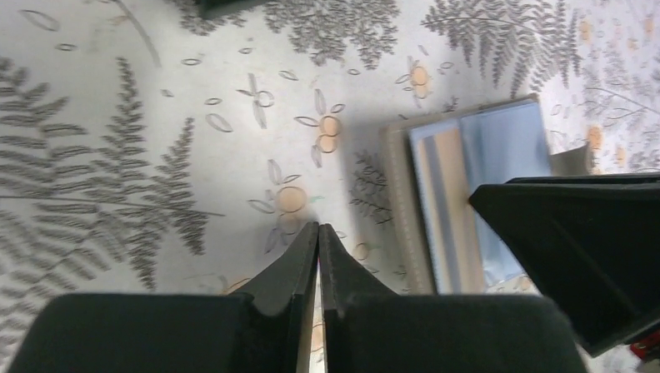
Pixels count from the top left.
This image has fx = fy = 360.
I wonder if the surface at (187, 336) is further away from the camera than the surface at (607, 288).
No
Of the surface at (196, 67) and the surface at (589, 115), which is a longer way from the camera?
The surface at (589, 115)
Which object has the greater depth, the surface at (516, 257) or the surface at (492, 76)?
The surface at (492, 76)
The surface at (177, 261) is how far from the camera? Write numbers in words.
Five inches
